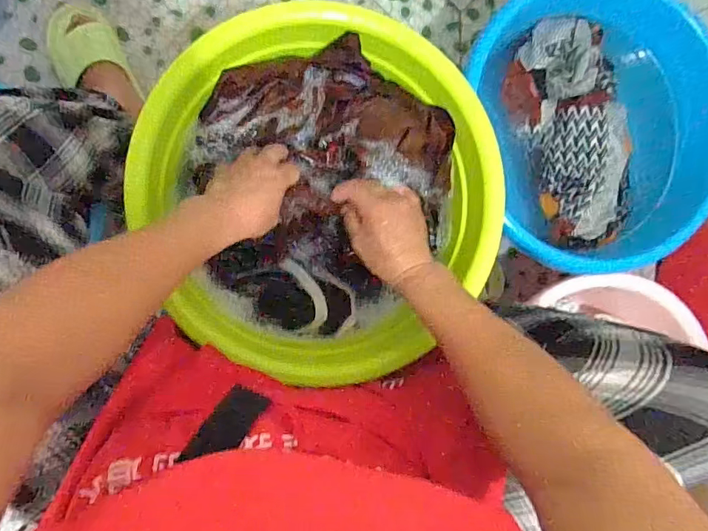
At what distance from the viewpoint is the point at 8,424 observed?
0.227 meters

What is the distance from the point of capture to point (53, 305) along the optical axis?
0.848 feet

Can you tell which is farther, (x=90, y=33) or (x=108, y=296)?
(x=90, y=33)

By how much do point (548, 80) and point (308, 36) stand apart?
0.439 metres

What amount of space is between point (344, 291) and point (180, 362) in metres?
0.220

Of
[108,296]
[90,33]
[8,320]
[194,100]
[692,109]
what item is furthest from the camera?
[692,109]

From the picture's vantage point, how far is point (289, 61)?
50.6cm

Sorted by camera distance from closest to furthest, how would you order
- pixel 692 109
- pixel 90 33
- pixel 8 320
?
pixel 8 320 → pixel 90 33 → pixel 692 109

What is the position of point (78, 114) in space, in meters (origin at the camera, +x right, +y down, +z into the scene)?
(-0.304, -0.167, 0.483)

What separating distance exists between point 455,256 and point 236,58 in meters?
0.329

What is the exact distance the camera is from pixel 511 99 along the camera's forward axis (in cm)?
75.8

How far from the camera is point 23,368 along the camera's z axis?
0.781 feet

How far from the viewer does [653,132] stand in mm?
811

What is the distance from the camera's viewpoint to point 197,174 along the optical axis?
1.688 feet

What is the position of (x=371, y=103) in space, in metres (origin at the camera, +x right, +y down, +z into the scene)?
(0.018, -0.185, 0.531)

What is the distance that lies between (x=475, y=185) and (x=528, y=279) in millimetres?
418

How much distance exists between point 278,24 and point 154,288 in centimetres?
31.6

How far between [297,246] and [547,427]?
0.323 meters

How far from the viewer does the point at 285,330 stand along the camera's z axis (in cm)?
53.3

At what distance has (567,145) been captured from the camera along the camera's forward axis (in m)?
0.756

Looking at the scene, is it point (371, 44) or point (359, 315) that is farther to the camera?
point (359, 315)

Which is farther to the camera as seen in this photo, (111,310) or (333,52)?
(333,52)

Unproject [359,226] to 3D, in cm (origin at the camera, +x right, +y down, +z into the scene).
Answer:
(0.5, -4.0, 47.8)
